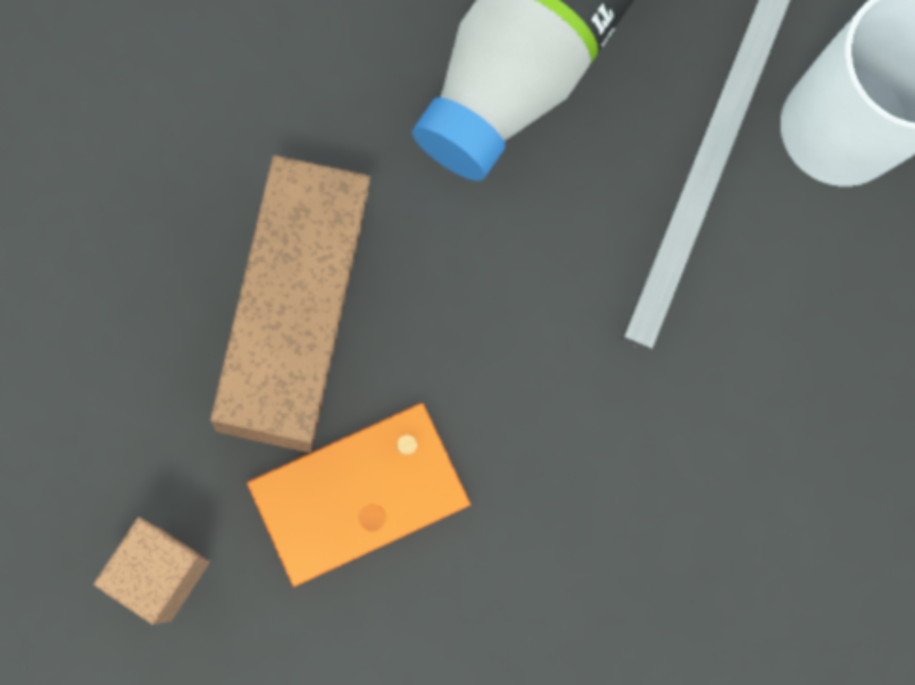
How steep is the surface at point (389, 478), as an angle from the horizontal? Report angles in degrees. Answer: 0
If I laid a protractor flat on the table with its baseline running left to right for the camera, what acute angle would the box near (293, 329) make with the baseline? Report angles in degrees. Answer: 78
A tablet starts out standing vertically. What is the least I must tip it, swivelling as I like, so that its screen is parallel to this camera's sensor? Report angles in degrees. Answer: 79
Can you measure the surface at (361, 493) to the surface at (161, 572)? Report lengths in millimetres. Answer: 90
